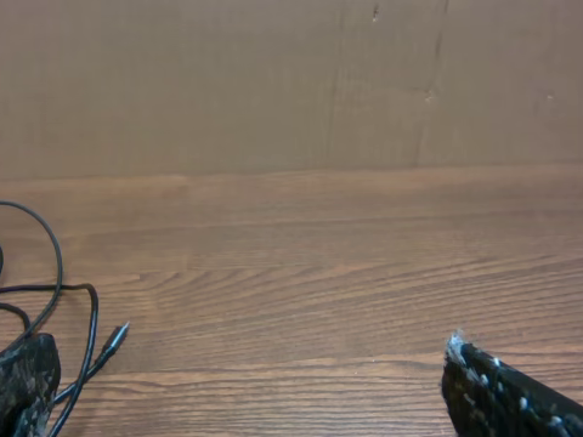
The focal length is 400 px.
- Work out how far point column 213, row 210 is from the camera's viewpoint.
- 51.0 cm
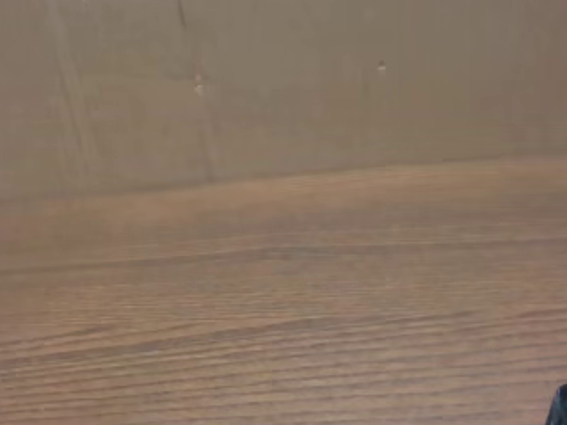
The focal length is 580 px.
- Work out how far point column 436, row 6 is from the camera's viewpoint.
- 55.4 cm
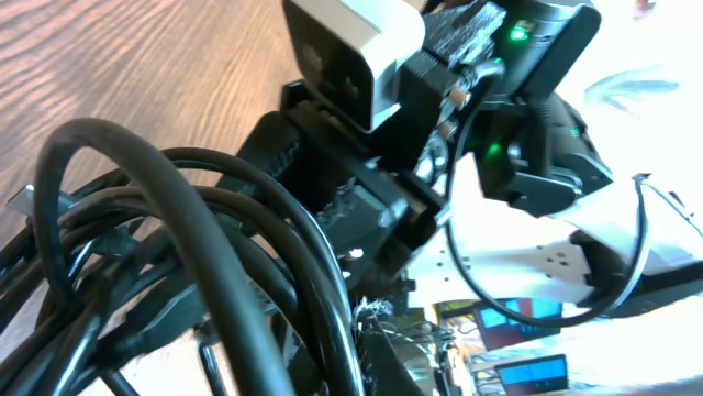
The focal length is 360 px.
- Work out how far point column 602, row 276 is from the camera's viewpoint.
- 36.6 cm
